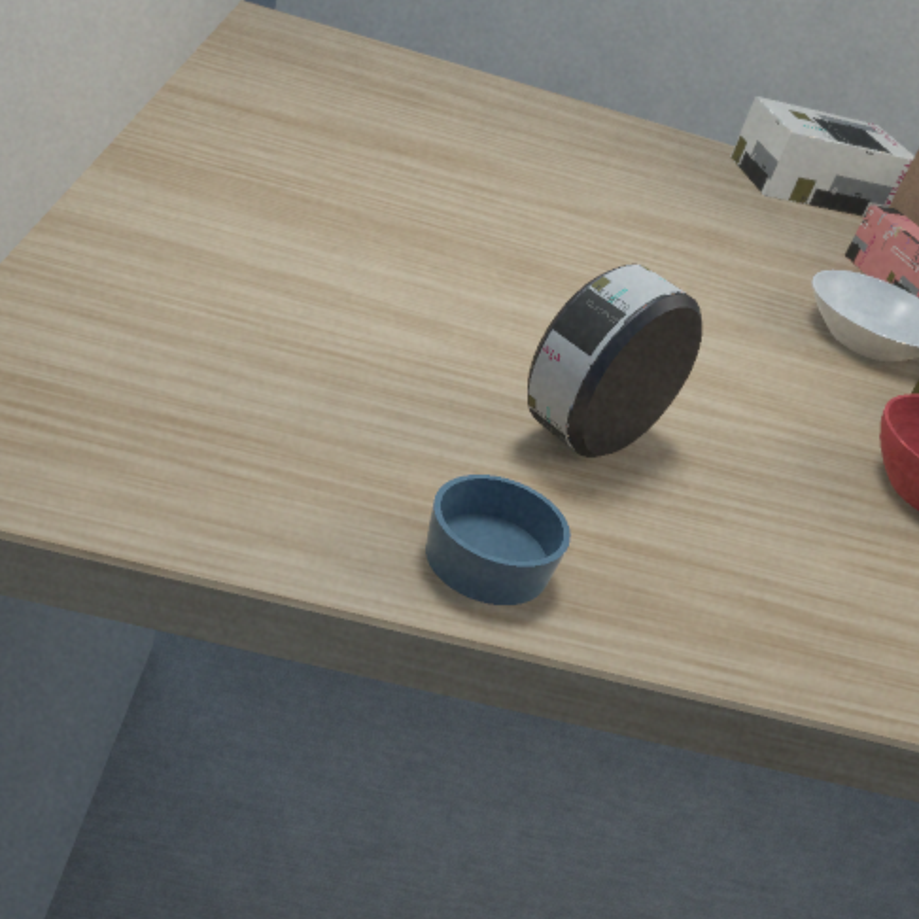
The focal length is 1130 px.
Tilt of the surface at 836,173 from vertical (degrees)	0
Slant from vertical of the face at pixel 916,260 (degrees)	1
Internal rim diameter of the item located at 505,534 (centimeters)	5
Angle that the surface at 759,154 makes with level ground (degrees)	90
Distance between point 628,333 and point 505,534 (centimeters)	10
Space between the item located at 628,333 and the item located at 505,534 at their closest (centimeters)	5
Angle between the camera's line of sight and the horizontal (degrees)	33
